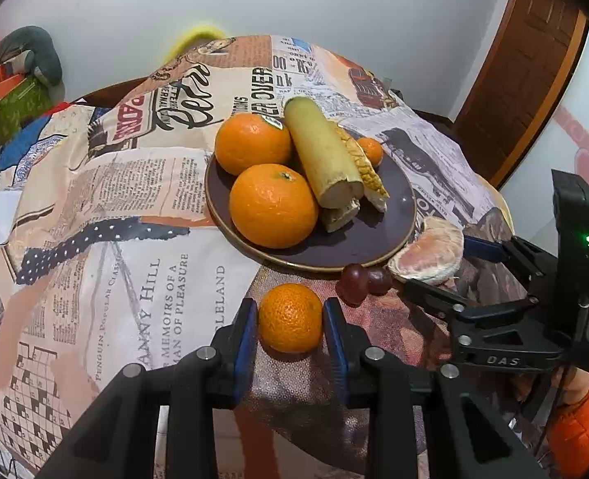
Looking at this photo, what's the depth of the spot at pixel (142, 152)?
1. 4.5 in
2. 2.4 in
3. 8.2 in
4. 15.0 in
3.

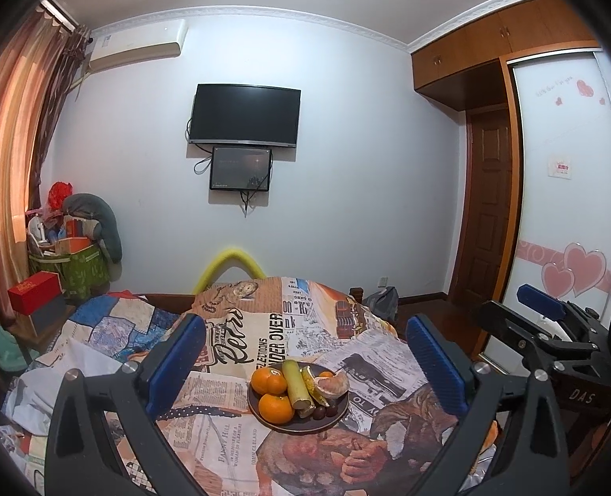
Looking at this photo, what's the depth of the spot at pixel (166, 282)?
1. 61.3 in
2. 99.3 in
1.

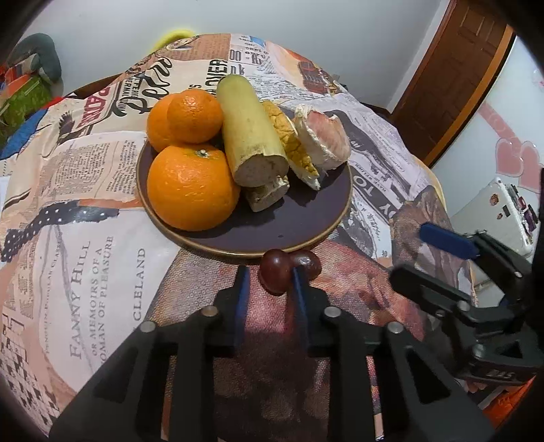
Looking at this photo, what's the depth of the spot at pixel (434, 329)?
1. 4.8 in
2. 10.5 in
1.

